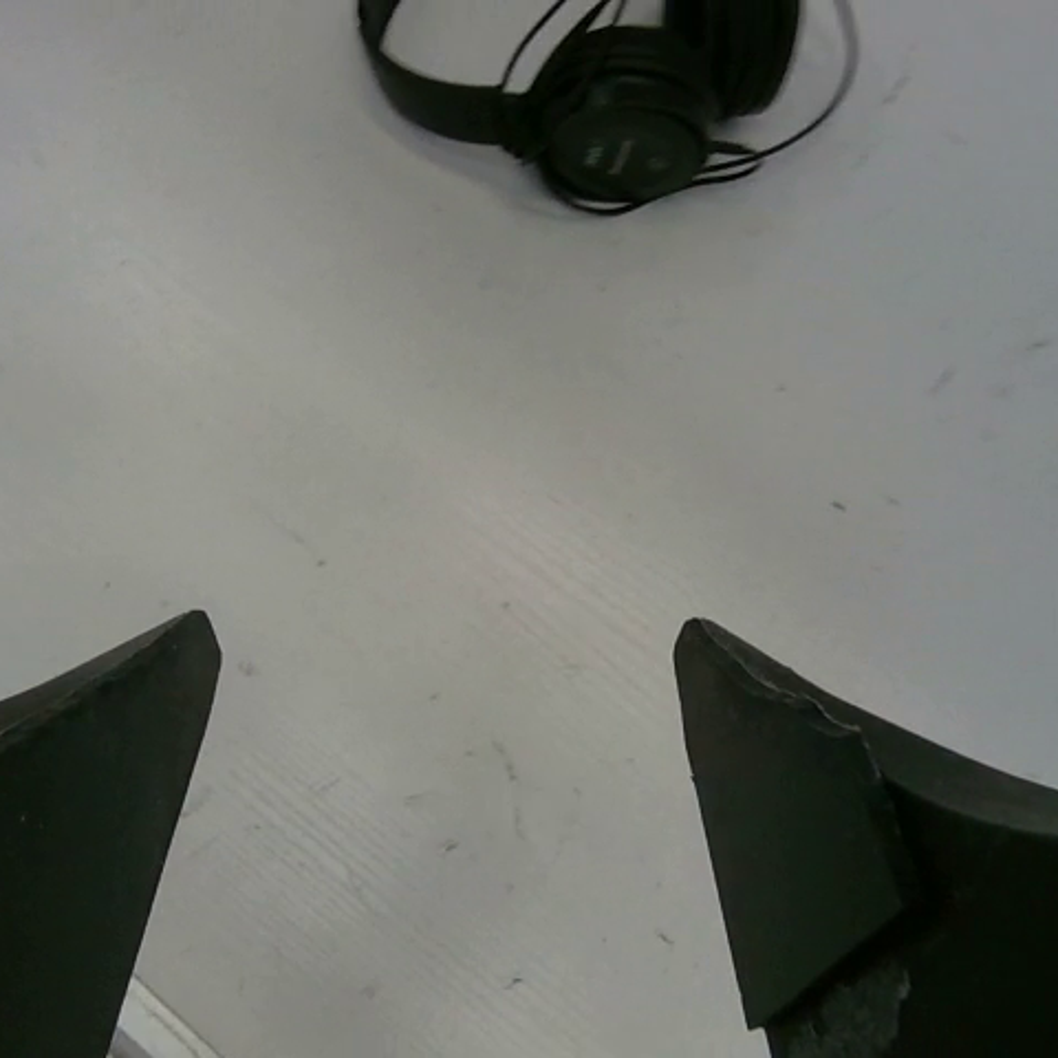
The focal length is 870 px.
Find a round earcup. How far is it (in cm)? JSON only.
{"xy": [624, 104], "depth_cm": 30.7}
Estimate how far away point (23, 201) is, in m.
0.364
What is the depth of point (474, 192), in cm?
36.2
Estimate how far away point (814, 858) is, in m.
0.094
